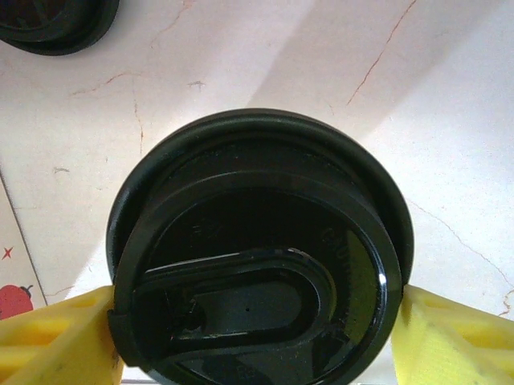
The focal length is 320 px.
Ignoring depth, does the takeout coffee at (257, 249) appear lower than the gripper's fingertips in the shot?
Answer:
no
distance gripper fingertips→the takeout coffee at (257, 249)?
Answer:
2.4 centimeters
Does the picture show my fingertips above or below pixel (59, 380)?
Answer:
above
